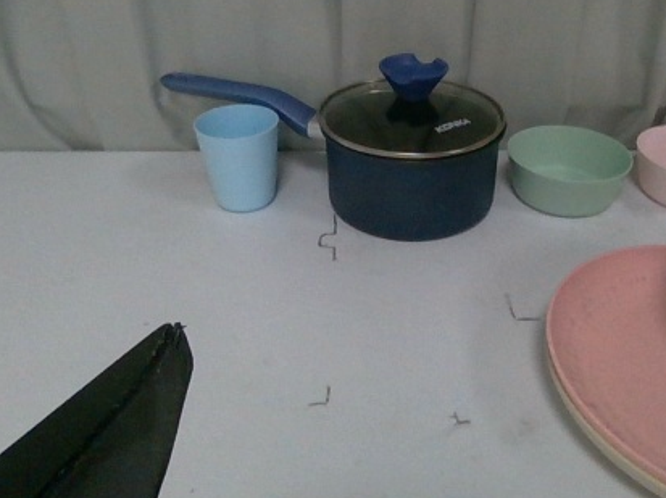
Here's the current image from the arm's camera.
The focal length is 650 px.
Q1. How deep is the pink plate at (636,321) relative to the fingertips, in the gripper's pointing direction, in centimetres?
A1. Around 27.5 cm forward.

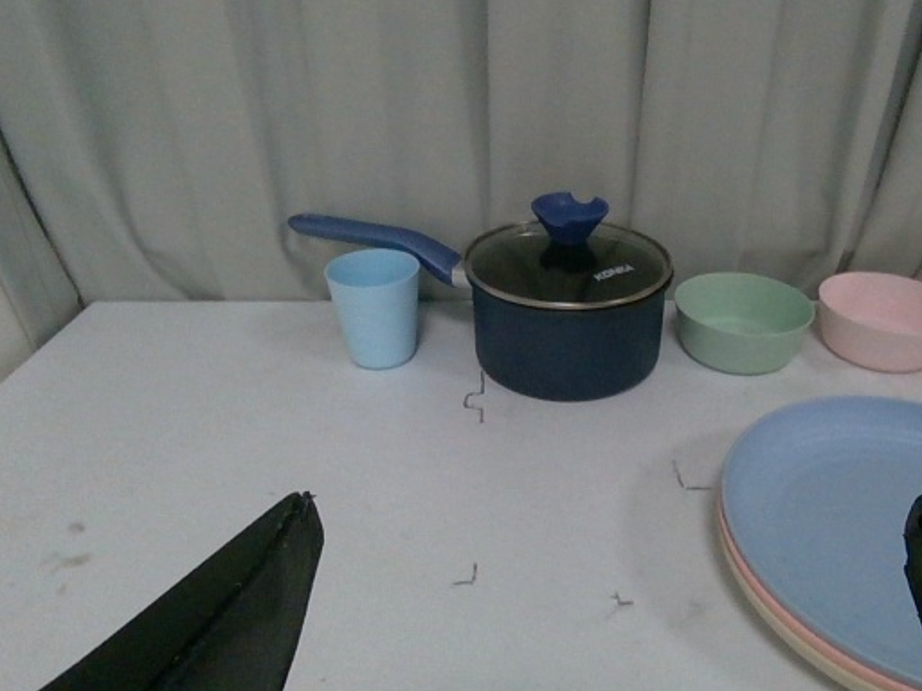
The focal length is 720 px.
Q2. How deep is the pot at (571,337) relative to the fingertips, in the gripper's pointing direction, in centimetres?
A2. Around 38.7 cm forward.

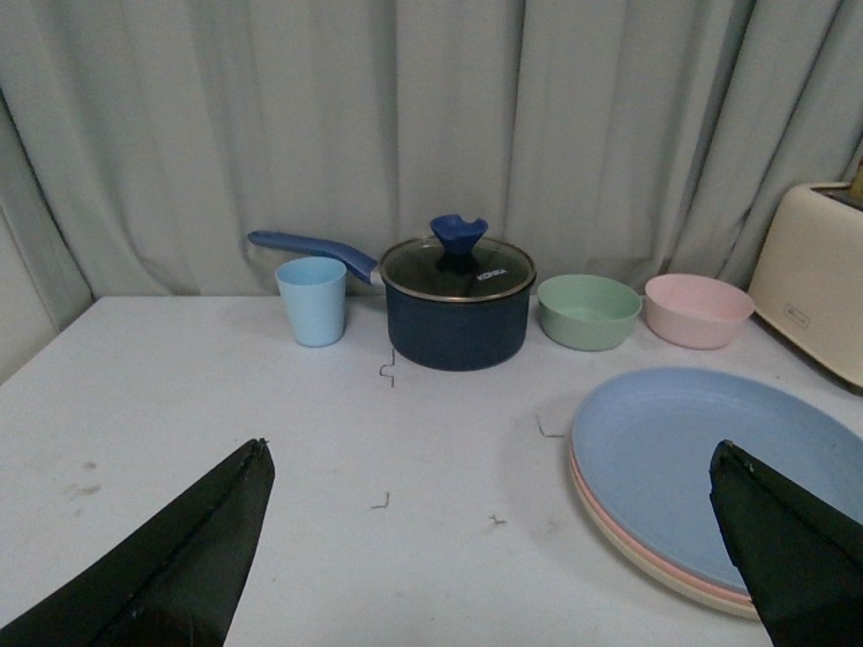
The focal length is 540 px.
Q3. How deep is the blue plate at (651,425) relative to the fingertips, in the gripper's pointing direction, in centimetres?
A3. Around 29.0 cm forward.

